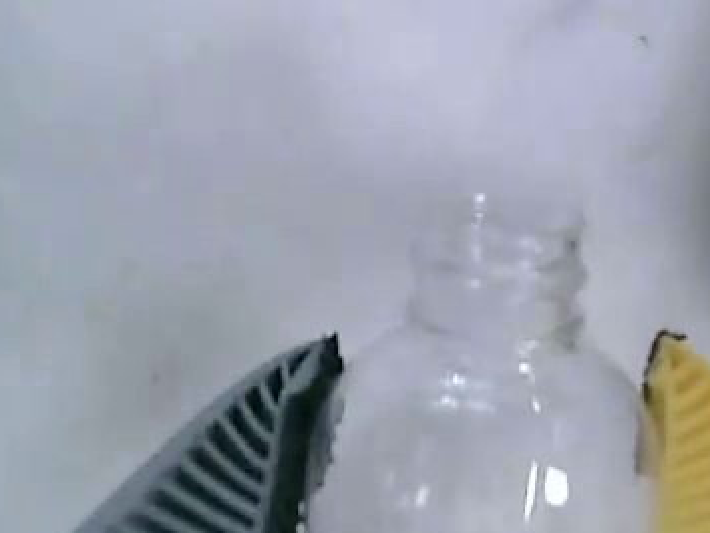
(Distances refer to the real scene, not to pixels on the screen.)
**What's the length of the vector from pixel (x=139, y=371) to pixel (x=218, y=182)?**
0.034 m

**What is the distance between the camera and pixel (x=105, y=95)?**
0.158 m

**I'd like to know which is nearer the camera: pixel (x=580, y=457) or pixel (x=137, y=212).**
Pixel (x=580, y=457)

**Tell me how far into the scene pixel (x=342, y=101) sits, measured from the camera.**
0.156 m

**Work out how far pixel (x=218, y=182) is from the camera's viewpoint.**
0.157 m

